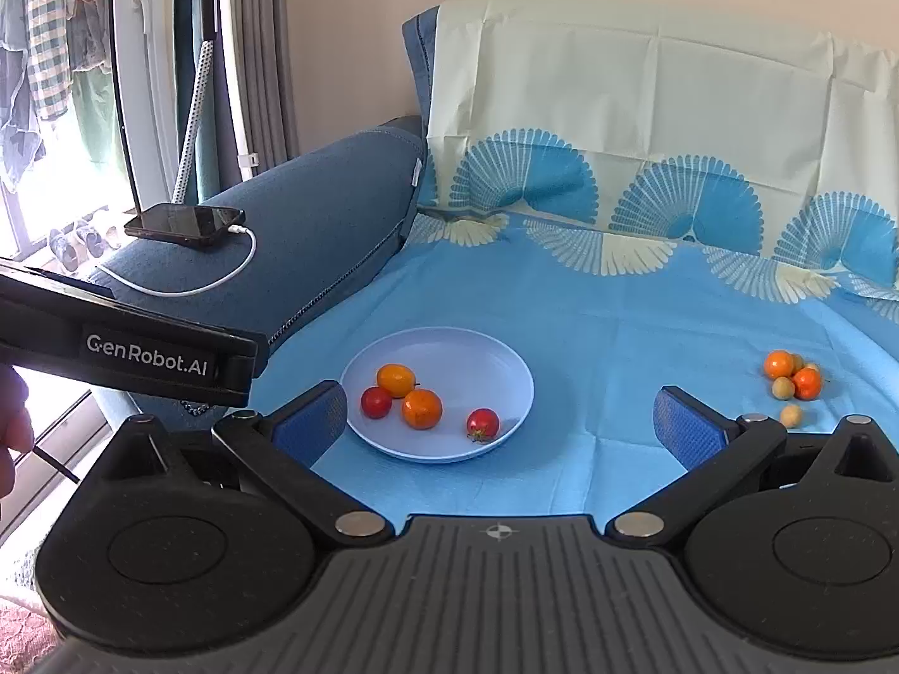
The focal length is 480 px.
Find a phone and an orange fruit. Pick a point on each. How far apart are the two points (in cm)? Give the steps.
Phone: at (195, 227), depth ~ 43.4 cm
Orange fruit: at (423, 406), depth ~ 43.0 cm
Gap in the image plane ~ 31.2 cm
Depth gap = 43.4 - 43.0 = 0.4 cm
Distance = sqrt(gap in the image plane**2 + depth gap**2) = sqrt(31.2**2 + 0.4**2) = 31.2 cm
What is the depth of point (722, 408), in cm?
46.4
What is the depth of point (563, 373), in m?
0.523
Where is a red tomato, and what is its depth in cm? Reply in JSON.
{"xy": [483, 421], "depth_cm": 42.2}
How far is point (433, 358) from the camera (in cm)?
52.2
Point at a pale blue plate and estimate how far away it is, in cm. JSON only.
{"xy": [472, 370], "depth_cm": 51.1}
